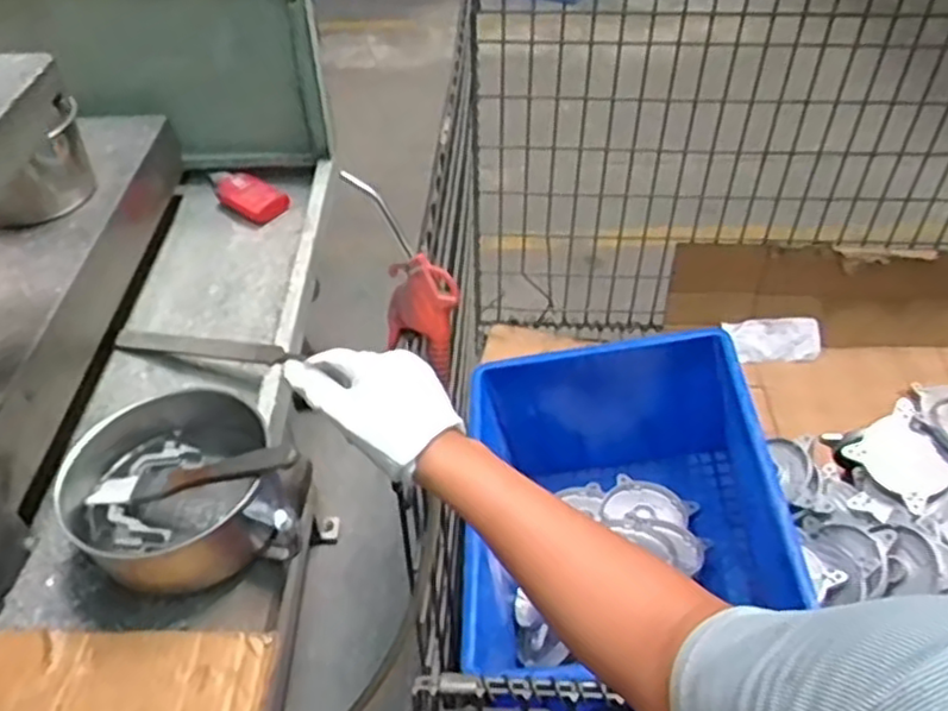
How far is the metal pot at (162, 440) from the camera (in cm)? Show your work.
Endpoints: (53, 487), (308, 487)
Real size ≈ 18.7 cm
Apparent size = 308 - 53 = 255 px
Focal length ≈ 760 px
Depth = focal length × real size / apparent size = 760 × 18.7 / 255 = 55.7 cm
